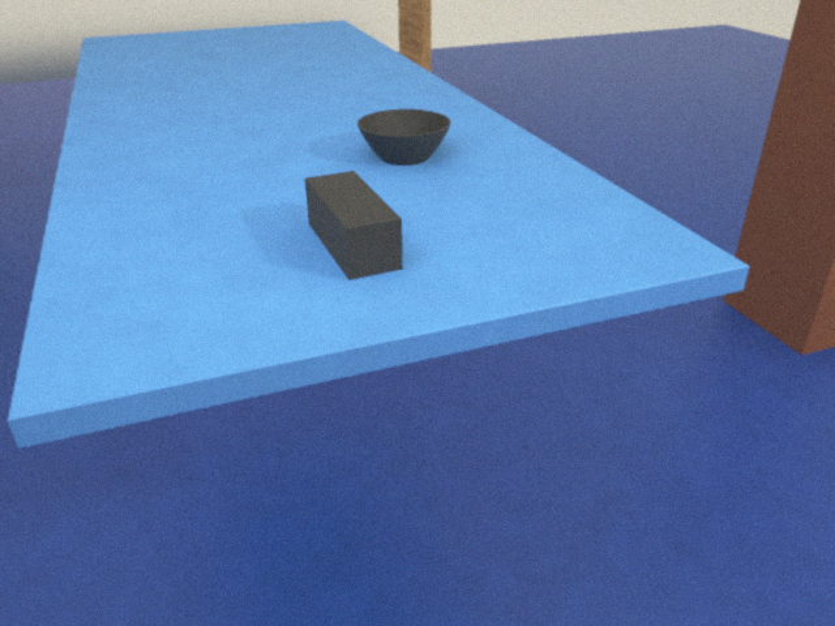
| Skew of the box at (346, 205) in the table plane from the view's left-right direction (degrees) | 67 |
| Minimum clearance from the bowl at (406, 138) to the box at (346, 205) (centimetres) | 14.2 |
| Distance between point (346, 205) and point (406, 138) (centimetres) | 24.0 |
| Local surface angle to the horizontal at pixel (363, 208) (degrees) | 0 |
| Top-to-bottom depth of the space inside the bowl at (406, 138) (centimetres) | 4.5 |
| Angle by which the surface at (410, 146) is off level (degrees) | 61 |
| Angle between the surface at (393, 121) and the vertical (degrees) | 28 |
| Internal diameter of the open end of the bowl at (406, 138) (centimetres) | 11.7 |
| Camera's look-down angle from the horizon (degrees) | 32 |
